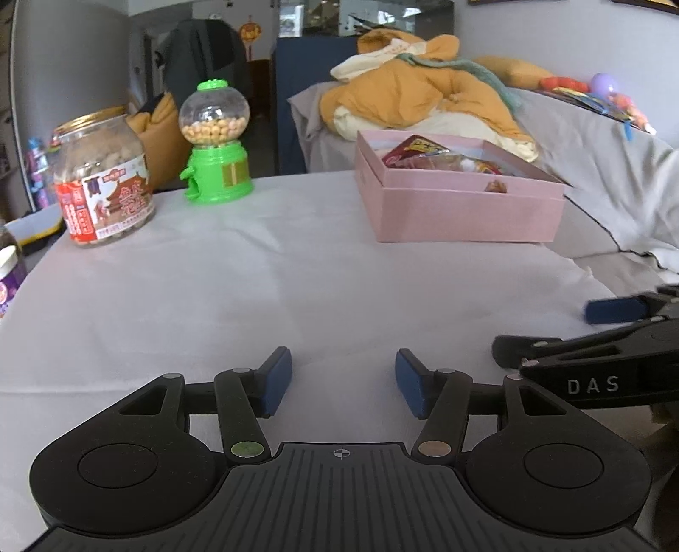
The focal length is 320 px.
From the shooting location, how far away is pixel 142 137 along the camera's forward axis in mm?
1078

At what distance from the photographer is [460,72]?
918 millimetres

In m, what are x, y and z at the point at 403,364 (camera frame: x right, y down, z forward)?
(0.027, 0.035, 0.130)

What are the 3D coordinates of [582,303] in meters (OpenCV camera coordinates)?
(0.199, 0.019, 0.206)

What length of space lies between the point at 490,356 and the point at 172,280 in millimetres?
229

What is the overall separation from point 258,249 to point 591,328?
10.89 inches

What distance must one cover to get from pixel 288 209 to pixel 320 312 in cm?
16.7

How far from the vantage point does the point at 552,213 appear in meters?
0.26

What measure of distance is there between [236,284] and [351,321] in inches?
3.49

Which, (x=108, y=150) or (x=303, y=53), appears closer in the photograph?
(x=108, y=150)

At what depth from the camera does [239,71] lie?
1.17 m

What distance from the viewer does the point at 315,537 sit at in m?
0.04

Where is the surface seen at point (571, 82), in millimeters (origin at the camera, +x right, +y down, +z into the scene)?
(797, -687, 713)

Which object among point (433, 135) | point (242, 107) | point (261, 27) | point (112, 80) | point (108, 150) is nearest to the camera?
point (108, 150)

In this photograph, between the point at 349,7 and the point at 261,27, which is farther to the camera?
the point at 261,27

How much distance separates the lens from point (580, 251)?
481 mm

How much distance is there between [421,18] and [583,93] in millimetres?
1207

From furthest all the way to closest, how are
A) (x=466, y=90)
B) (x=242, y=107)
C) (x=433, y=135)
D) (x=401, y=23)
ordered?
1. (x=401, y=23)
2. (x=466, y=90)
3. (x=433, y=135)
4. (x=242, y=107)

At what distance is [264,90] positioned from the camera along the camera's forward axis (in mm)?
1984

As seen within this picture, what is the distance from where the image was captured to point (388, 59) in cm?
97.6

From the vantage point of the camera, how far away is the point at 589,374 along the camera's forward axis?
8.8 centimetres

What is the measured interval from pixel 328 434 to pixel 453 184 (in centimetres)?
21.4

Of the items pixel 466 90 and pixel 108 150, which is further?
pixel 466 90
